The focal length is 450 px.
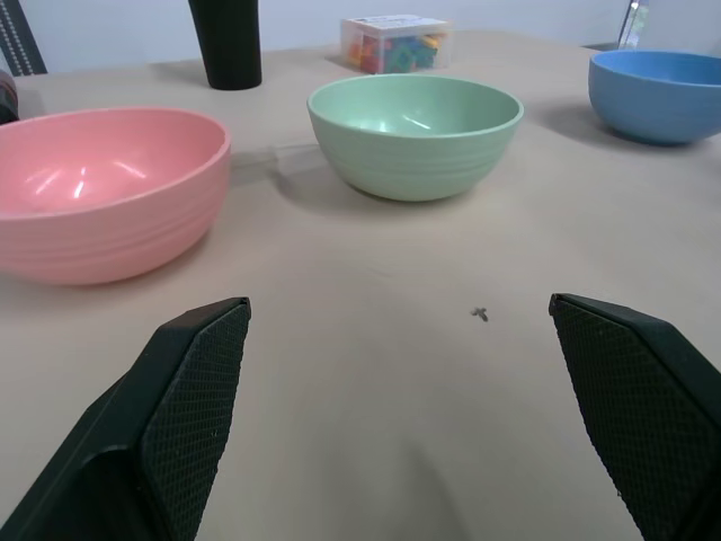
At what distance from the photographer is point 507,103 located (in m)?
0.288

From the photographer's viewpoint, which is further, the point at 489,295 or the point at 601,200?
the point at 601,200

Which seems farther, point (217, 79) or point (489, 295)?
point (217, 79)

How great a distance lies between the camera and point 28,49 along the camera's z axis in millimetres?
659

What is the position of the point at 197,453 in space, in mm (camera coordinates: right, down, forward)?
(-25, 29, 70)

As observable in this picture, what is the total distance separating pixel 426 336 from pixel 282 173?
19.3 centimetres

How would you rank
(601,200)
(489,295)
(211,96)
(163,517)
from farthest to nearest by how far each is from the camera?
(211,96)
(601,200)
(489,295)
(163,517)

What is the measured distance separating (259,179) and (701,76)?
1.301ft

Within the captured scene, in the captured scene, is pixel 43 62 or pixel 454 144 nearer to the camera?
pixel 454 144

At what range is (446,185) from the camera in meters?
0.268

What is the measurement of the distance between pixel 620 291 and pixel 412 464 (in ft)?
0.460

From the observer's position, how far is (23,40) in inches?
25.58

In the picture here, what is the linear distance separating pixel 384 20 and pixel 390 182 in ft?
1.338

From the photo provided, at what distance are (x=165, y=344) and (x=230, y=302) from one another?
26 millimetres

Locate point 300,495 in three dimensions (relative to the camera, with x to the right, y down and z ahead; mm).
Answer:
(-18, 68, 135)

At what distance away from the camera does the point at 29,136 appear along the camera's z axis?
24.3 centimetres

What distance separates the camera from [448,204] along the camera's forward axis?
287 millimetres

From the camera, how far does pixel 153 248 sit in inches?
8.12

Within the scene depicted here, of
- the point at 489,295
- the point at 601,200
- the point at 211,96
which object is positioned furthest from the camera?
the point at 211,96

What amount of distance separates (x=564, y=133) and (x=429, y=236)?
0.234 metres

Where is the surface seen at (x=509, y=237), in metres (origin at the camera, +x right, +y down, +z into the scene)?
(0.086, -0.020, 0.256)

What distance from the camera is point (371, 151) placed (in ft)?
0.817

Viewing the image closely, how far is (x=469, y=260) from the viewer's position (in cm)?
23.8
